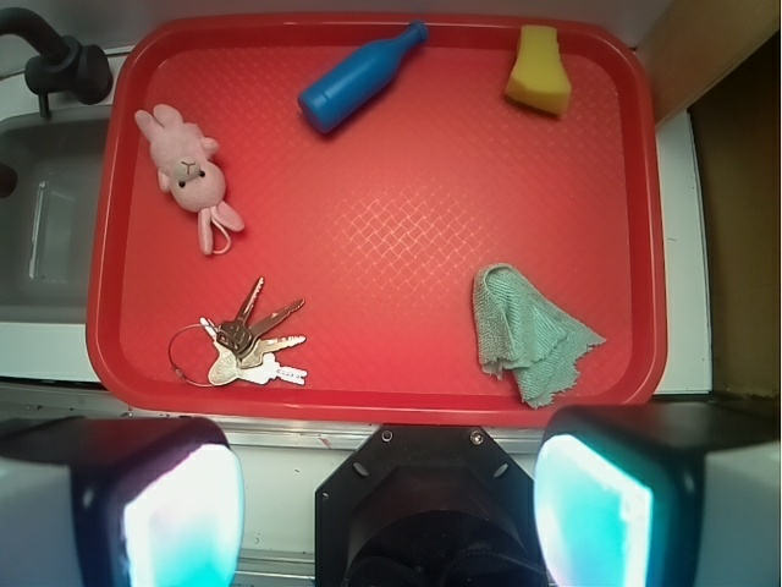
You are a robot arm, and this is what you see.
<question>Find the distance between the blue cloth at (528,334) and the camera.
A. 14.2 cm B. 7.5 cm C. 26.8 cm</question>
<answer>C. 26.8 cm</answer>
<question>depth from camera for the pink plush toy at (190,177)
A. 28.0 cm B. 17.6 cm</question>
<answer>A. 28.0 cm</answer>
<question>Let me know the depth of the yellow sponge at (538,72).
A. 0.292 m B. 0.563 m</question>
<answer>A. 0.292 m</answer>
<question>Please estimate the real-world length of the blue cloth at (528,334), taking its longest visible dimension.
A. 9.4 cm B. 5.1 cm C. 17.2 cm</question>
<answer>A. 9.4 cm</answer>
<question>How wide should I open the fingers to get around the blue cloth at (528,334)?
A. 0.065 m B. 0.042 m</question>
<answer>A. 0.065 m</answer>
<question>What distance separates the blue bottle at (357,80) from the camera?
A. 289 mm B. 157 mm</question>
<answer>A. 289 mm</answer>
